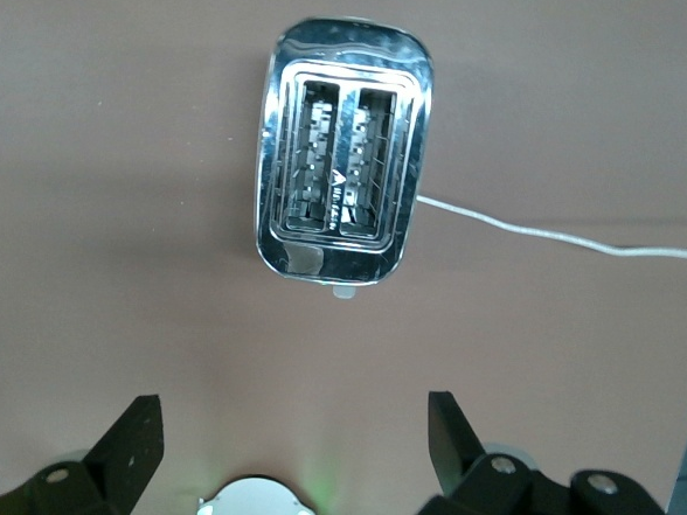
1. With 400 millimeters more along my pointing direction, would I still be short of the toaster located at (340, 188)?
No
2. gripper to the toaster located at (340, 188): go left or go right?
Right
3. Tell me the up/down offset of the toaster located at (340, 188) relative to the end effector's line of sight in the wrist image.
74 millimeters up
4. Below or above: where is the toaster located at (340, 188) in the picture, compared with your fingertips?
Above
